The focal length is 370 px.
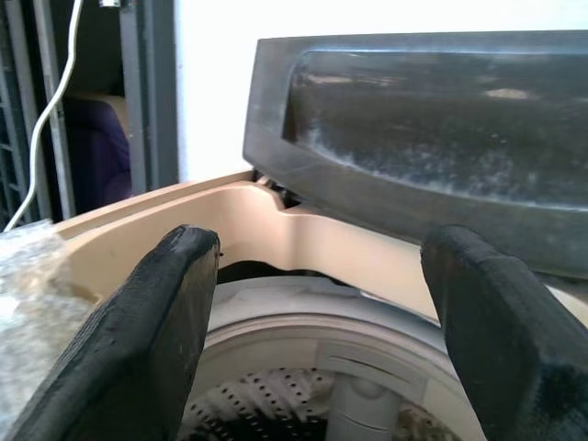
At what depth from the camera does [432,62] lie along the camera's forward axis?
30.8 cm

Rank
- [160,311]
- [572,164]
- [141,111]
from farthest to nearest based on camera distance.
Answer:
[141,111] → [572,164] → [160,311]

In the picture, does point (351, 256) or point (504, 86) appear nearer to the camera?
point (504, 86)

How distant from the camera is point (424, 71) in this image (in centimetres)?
31.4

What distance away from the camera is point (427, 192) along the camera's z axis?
1.089ft

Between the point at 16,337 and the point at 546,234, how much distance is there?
1.133 feet

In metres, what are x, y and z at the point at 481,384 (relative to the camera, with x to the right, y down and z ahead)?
(0.037, 0.034, 0.073)

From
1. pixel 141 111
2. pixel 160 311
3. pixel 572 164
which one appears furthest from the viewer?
pixel 141 111

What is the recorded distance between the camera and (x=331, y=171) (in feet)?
1.257

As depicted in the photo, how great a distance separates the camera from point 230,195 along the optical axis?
43.5 cm

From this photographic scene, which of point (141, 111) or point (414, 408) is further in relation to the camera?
point (141, 111)

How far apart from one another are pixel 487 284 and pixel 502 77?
269 millimetres

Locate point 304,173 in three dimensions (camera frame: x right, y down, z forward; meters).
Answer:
(0.010, -0.044, 0.400)

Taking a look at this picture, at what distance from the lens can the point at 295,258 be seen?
1.412 ft

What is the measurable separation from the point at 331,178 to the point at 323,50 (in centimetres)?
12.7

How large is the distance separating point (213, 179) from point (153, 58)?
43.4 cm

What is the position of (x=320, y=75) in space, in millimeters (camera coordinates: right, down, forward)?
(25, -139, 376)

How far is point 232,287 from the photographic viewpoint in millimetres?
450

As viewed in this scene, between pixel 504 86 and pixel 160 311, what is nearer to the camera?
pixel 160 311

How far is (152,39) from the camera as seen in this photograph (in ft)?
2.376

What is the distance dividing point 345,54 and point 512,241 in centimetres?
22.2

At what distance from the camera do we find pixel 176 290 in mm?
67

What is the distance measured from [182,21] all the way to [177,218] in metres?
0.488
